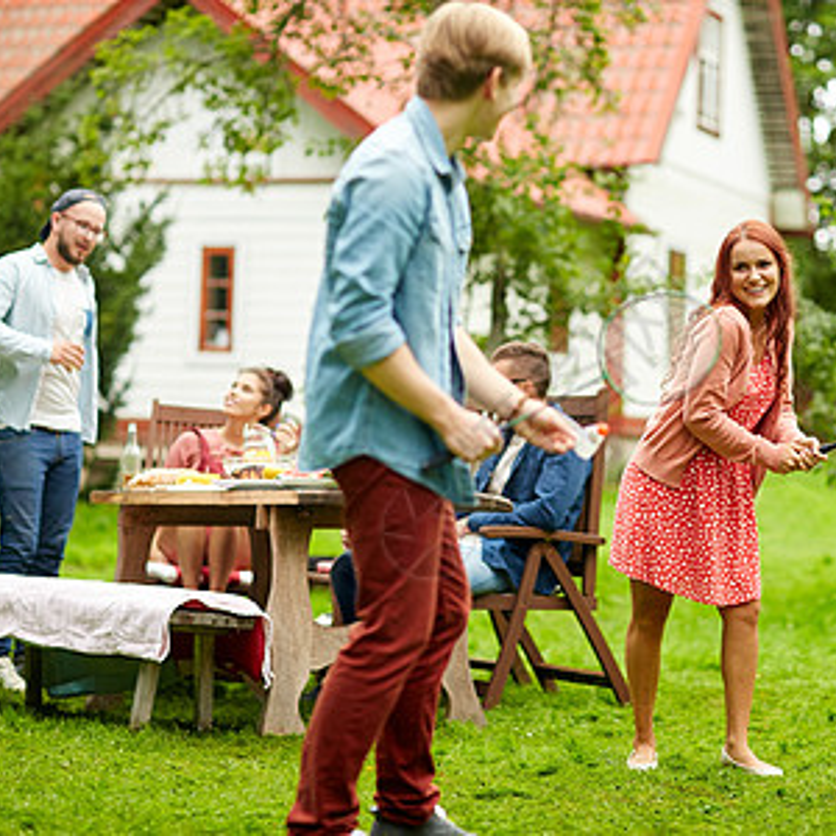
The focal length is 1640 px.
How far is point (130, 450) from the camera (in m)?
6.77
